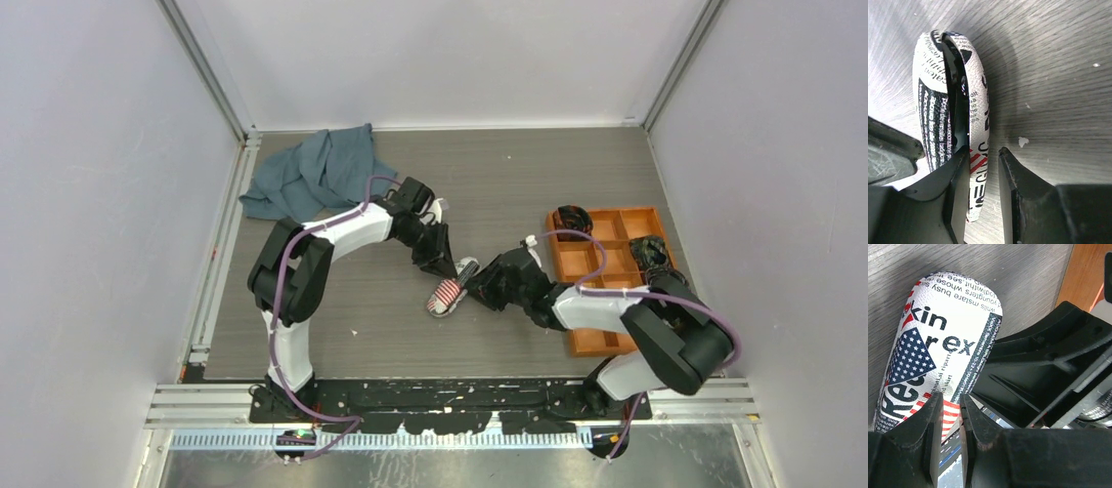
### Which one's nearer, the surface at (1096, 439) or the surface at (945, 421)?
The surface at (1096, 439)

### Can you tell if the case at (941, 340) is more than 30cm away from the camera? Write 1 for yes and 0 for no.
0

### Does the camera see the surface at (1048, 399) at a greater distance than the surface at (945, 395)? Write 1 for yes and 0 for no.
1

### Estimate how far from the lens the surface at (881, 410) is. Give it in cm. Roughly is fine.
About 14cm

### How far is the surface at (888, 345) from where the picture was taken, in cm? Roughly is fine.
About 14cm

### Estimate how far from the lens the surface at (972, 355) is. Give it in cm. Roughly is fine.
About 14cm

